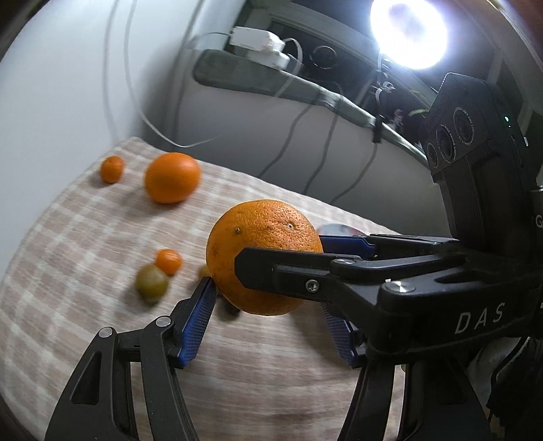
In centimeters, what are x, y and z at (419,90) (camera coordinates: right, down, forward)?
(91.7, -81.1, 86.6)

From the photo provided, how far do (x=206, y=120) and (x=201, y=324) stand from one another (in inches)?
18.52

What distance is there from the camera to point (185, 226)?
0.765 feet

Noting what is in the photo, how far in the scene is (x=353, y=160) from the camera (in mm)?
477

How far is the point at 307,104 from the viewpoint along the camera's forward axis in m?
0.402

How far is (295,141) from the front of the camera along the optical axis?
458mm

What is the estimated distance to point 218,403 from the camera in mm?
111

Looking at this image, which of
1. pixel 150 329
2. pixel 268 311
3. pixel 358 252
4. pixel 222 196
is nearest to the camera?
pixel 150 329

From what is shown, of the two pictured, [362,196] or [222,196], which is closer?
[222,196]

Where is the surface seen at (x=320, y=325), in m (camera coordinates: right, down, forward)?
(0.053, 0.113, 0.201)

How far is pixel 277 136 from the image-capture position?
454 millimetres

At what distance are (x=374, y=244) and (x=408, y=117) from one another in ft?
4.196

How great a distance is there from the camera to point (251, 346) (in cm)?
16.1

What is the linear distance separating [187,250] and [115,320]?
108 millimetres

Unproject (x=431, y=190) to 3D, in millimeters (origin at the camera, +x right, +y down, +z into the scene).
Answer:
(494, -97, 505)

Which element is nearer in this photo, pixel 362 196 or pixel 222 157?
pixel 222 157

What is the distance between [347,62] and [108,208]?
4.200 ft

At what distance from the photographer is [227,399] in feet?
0.382

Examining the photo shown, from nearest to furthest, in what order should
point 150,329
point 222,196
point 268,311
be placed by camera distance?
1. point 150,329
2. point 268,311
3. point 222,196

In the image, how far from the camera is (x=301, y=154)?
18.82 inches

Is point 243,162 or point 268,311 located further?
point 243,162

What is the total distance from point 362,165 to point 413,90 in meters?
0.997

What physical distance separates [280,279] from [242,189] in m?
0.265
